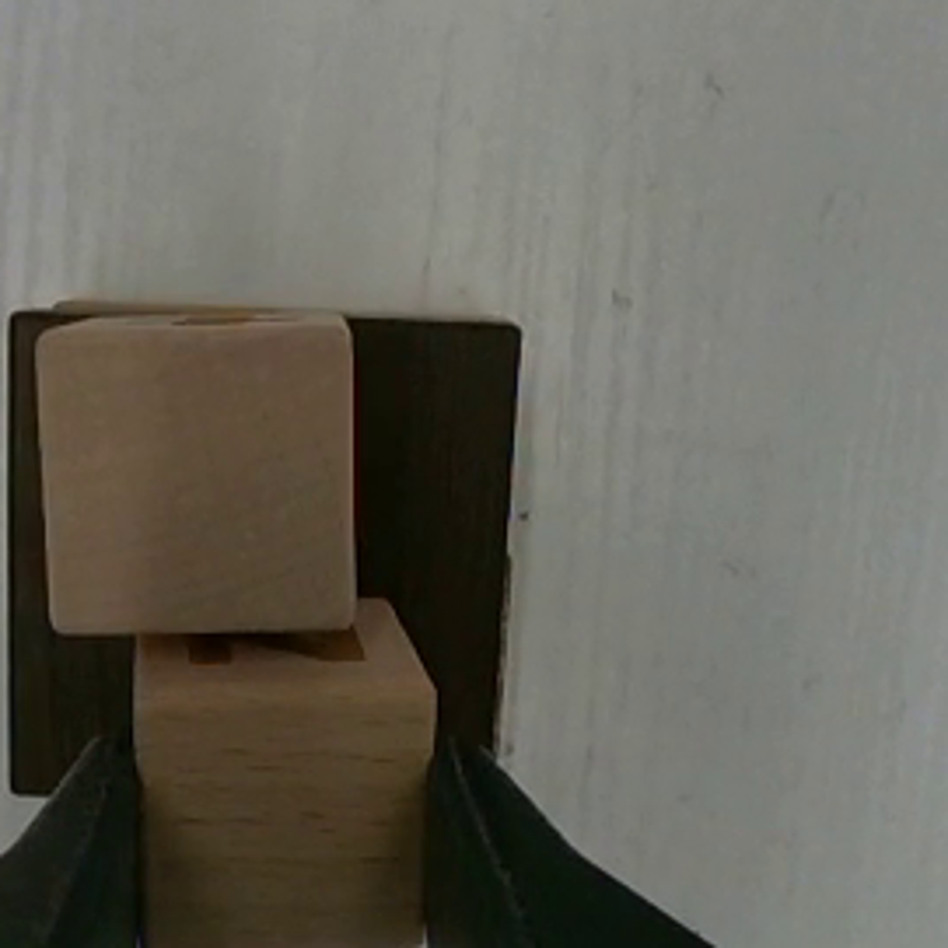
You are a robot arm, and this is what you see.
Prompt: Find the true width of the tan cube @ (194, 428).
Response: 1.2 inches

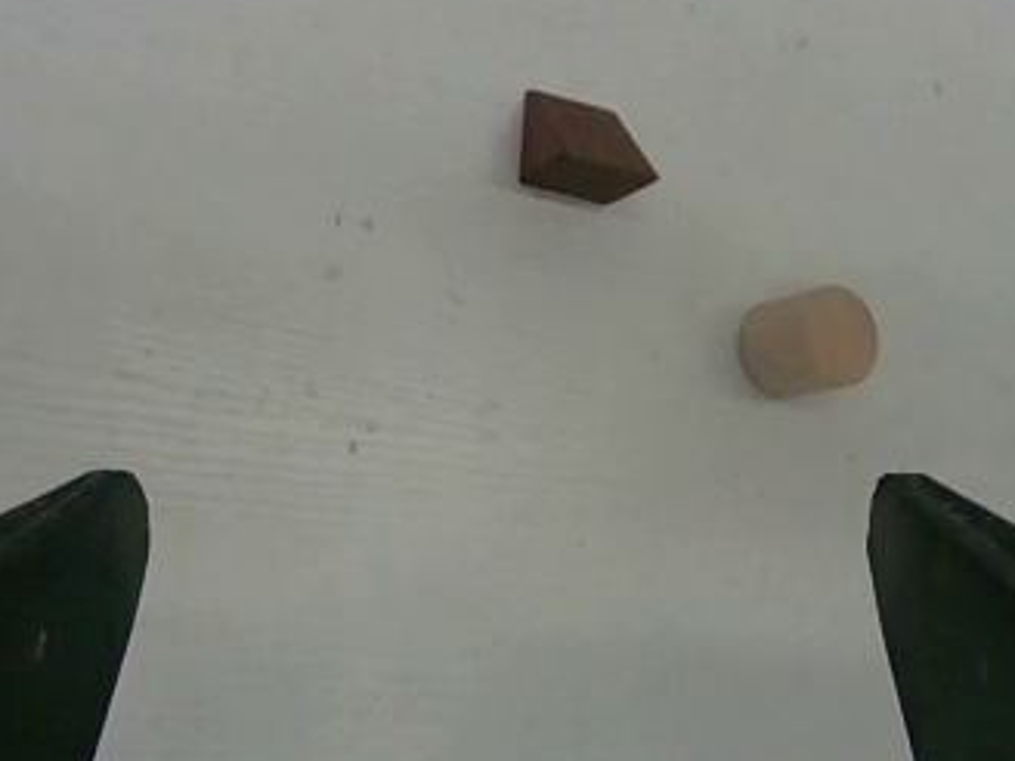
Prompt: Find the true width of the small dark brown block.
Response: 1.0 inches

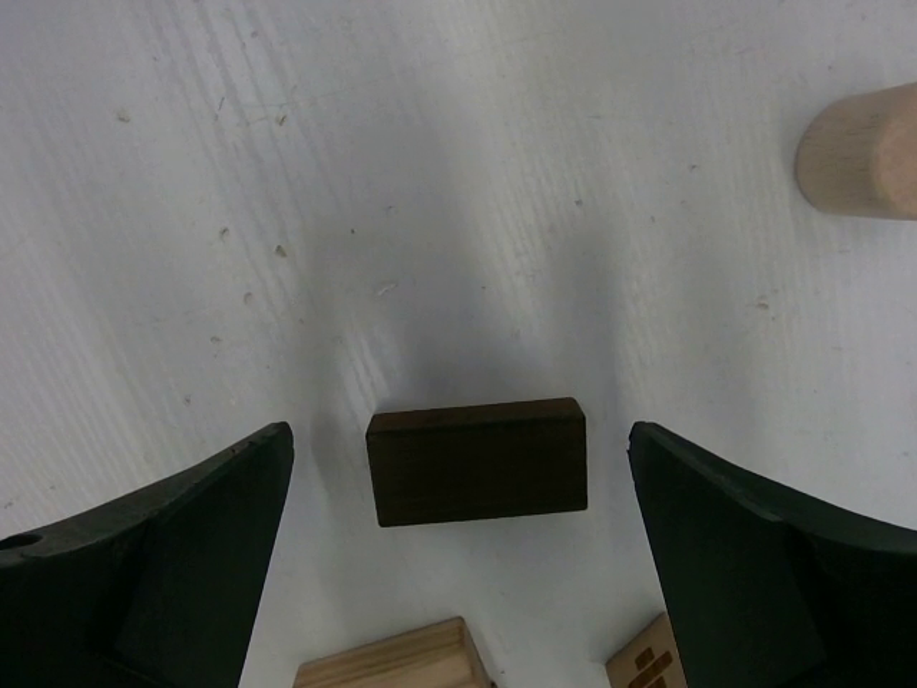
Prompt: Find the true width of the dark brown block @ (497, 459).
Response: 1.2 inches

